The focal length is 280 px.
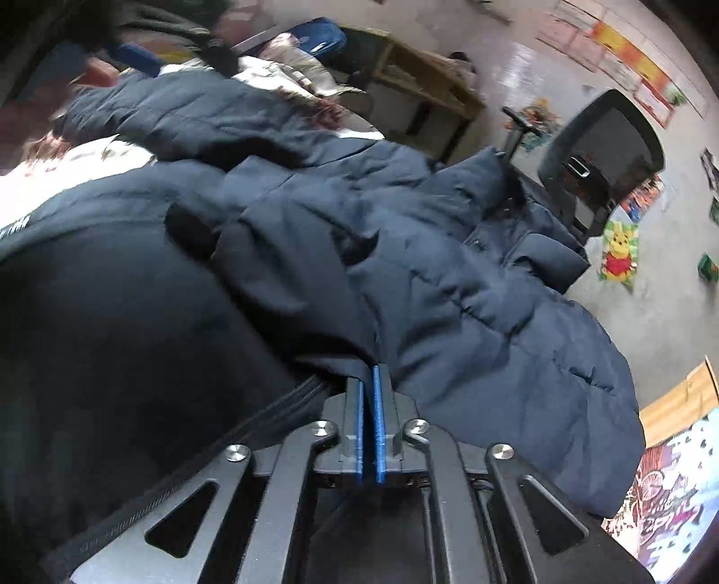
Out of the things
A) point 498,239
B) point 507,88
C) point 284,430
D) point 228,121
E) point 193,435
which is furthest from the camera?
point 507,88

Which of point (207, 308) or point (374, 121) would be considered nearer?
point (207, 308)

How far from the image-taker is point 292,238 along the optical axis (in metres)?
0.138

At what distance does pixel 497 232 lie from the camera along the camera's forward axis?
12.80 inches

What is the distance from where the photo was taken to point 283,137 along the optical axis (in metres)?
0.268

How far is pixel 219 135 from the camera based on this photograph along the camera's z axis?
0.201 metres

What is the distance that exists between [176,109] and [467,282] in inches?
13.18

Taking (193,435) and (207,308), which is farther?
(207,308)

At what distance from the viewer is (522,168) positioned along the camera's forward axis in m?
1.363

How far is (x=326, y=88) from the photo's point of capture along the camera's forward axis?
1.615 ft

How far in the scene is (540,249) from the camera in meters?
0.312

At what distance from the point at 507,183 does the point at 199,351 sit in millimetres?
389

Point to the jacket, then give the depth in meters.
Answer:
[450,292], 0.172 meters

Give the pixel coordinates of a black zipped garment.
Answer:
[113, 337]

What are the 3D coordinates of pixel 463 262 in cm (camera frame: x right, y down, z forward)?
(7.6, -3.2, 19.5)

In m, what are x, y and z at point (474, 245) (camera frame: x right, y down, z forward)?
(0.130, -0.067, 0.293)

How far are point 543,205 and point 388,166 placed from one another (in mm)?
724

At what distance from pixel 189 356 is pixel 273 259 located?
0.062m

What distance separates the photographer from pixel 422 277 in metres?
0.171
